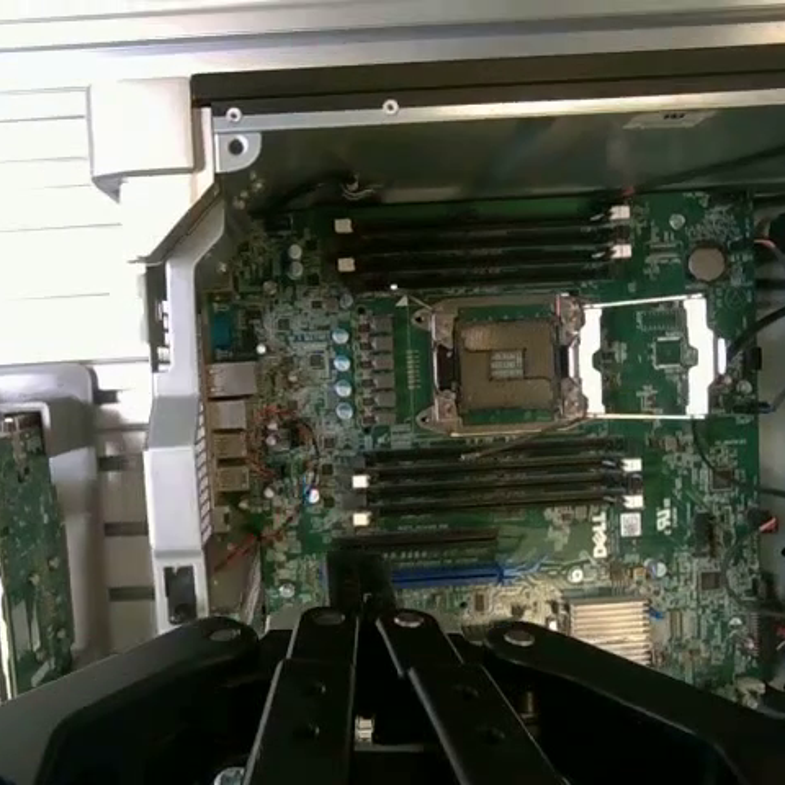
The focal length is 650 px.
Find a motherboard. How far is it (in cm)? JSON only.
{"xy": [489, 396], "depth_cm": 35.5}
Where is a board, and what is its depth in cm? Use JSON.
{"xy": [340, 355], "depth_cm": 35.2}
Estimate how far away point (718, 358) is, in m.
0.303
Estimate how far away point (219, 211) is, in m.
0.220
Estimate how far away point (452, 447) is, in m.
0.357
